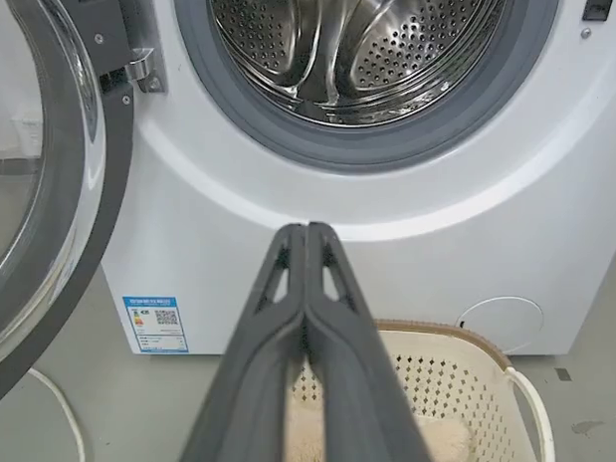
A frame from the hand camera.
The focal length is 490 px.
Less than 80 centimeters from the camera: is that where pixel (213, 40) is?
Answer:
Yes
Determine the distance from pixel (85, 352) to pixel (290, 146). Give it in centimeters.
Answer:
Around 48 centimeters
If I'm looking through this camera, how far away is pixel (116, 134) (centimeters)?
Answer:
Around 42 centimeters
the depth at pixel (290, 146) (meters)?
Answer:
Around 0.51 meters
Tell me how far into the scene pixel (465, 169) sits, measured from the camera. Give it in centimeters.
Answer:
Around 52 centimeters
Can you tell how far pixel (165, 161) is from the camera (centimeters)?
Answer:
Around 51 centimeters
